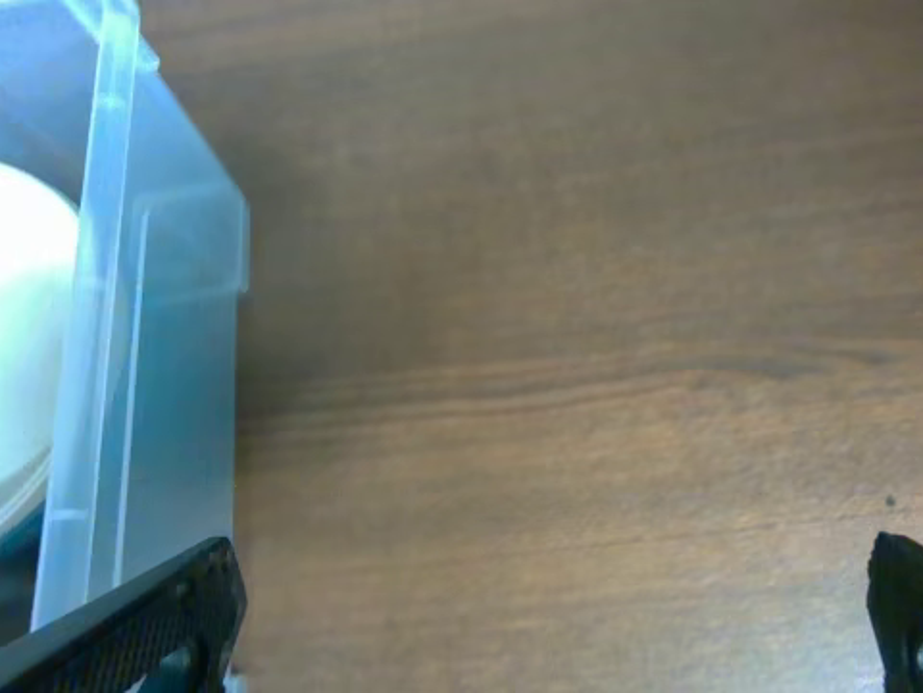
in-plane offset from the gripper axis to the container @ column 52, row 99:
left: 9.7 inches; up: 2.1 inches
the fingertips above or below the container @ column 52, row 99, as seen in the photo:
below
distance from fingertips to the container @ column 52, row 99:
14.3 inches
